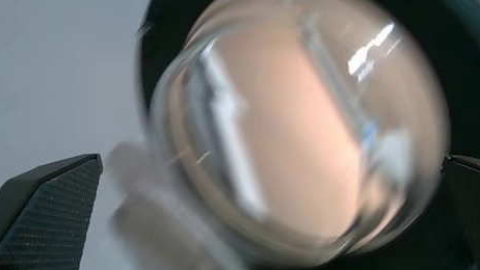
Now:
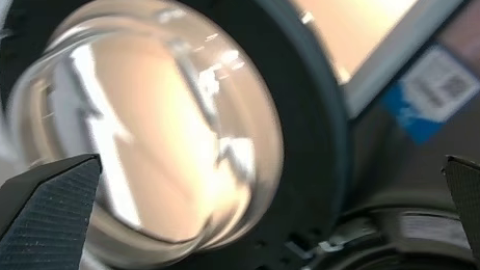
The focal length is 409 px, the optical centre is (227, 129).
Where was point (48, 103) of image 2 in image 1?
[186, 93]
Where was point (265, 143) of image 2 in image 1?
[426, 134]
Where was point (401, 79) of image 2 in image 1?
out of view
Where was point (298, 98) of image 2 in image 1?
[472, 80]
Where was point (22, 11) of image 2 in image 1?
[163, 4]
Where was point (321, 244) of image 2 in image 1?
out of view
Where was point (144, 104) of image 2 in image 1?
[288, 92]
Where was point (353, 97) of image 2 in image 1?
out of view
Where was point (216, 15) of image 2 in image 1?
out of view
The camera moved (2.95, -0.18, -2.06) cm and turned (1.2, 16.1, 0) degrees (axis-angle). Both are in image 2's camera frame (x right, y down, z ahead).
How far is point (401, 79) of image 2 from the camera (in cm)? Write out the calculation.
In image 1: out of view, so can't triangulate
Depth ≈ 39.1 cm
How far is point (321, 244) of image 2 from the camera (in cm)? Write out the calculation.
In image 1: out of view, so can't triangulate
Depth ≈ 43.1 cm
